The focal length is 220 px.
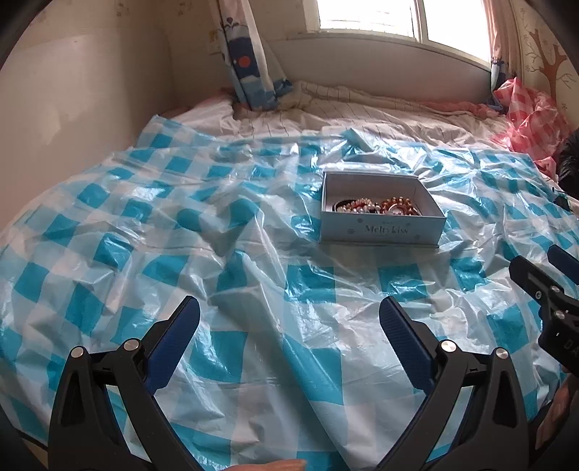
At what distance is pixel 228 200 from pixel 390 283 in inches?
11.16

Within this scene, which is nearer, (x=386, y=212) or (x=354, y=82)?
(x=386, y=212)

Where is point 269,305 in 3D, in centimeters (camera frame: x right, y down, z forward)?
(-1.7, 6.4, 20.0)

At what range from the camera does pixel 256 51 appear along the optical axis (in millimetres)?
715

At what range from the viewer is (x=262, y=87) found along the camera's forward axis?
0.81 metres

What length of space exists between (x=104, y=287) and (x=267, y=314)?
236 millimetres

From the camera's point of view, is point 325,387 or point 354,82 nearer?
point 325,387

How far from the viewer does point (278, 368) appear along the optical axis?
0.17 meters

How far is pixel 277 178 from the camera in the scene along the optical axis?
1.534 feet

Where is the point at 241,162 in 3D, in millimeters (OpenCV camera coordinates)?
(-121, -192, 551)

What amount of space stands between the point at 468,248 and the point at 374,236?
0.516 feet

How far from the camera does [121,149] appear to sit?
66.4 cm

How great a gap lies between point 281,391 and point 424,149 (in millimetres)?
673

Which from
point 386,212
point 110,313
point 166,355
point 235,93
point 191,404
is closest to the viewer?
point 166,355

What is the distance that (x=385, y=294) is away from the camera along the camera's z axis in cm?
23.0

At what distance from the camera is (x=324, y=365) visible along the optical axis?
0.16 metres

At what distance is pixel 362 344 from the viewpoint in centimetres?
17.8

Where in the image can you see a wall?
(72, 109)
